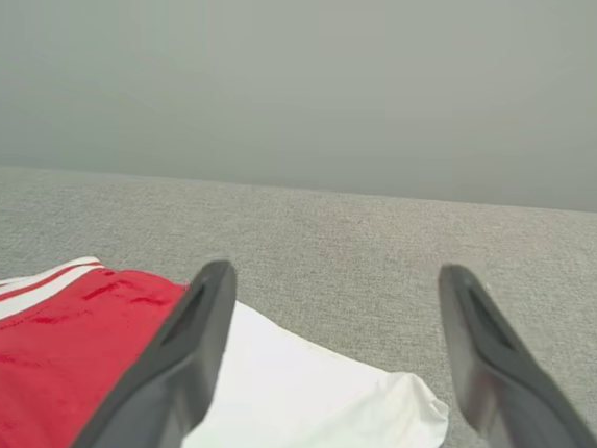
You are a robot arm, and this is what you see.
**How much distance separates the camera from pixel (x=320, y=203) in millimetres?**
348

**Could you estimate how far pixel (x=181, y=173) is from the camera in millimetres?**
596

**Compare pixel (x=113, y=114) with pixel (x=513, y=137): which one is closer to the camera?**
pixel (x=513, y=137)

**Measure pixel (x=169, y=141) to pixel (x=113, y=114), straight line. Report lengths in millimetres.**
67

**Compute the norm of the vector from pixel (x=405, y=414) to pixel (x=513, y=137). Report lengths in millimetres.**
367

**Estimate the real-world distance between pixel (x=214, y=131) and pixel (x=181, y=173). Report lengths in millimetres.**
71

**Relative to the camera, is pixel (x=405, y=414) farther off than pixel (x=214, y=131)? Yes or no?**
No

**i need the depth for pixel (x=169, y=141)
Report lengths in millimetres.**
576

